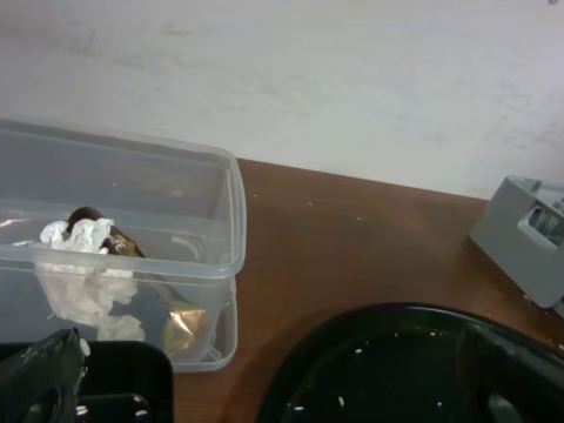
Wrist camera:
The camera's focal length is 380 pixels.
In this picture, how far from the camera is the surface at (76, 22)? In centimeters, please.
48.8cm, roughly.
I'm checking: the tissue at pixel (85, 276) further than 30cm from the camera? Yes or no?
No
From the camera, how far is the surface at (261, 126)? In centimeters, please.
I'd say 59.9cm.
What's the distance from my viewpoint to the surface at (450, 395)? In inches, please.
12.2in or so.
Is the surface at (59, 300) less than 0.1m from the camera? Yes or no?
No
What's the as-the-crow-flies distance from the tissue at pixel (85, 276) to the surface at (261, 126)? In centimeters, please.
It comes to 43.7cm.
